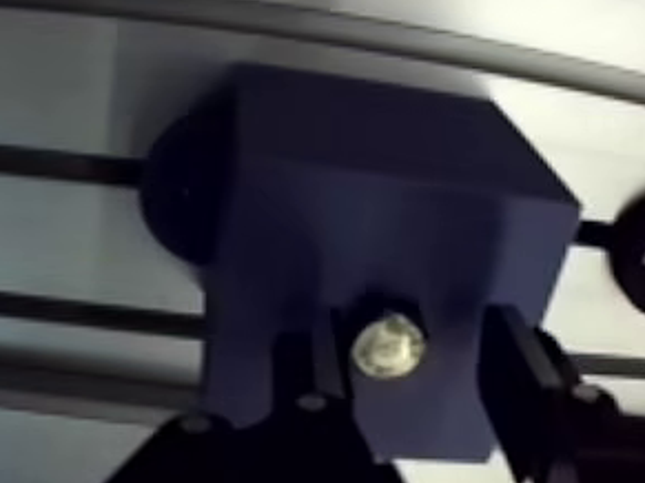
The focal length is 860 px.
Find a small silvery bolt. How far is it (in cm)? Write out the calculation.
Location: (391, 340)
Opposite edges: (365, 372), (413, 324)
Size in pixels = √((413 − 365)² + (372 − 324)²) = 68 px
True size ≈ 1.5 cm
Depth = focal length × true size / size in pixels = 860 × 1.5 / 68 = 19.0 cm
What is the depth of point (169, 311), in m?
0.272
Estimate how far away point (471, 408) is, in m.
0.199
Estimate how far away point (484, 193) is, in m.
0.172
